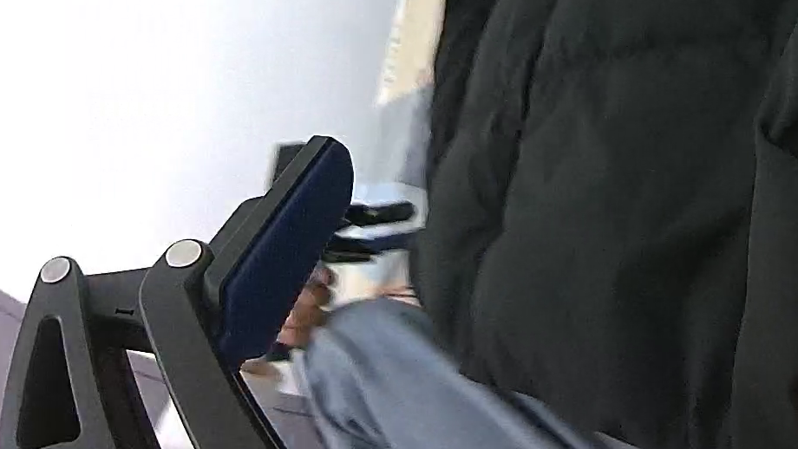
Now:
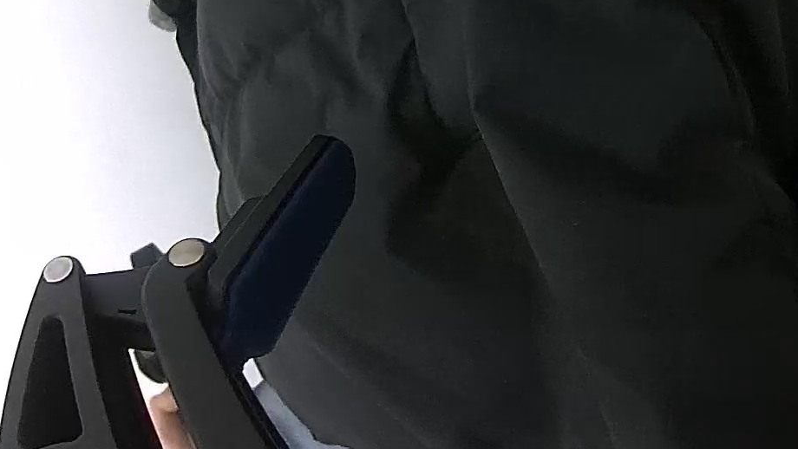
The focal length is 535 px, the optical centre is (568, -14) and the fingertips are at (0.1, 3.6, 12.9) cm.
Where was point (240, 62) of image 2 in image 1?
[625, 43]
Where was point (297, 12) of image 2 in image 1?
[723, 29]
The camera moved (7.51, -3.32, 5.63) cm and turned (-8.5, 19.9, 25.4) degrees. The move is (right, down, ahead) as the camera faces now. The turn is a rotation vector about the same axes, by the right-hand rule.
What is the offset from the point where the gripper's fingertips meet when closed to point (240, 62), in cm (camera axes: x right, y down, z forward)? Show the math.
Same point in image 1: (625, 43)
Lens distortion: too large to triangulate
Estimated depth ≈ 17.5 cm
Right of the camera ≈ -12.5 cm
Down from the camera ≈ 2.9 cm
From the fingertips = (right, down, depth) - fingertips = (-12.5, 2.9, 17.5) - (0.1, 3.6, 12.9) = (-12.6, -0.7, 4.6) cm
Between the fingers? no
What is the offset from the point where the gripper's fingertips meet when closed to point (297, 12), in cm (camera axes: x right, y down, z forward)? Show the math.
Same point in image 1: (723, 29)
Lens distortion: too large to triangulate
Estimated depth ≈ 16.4 cm
Right of the camera ≈ -9.2 cm
Down from the camera ≈ 0.9 cm
From the fingertips = (right, down, depth) - fingertips = (-9.2, 0.9, 16.4) - (0.1, 3.6, 12.9) = (-9.3, -2.7, 3.5) cm
Between the fingers? no
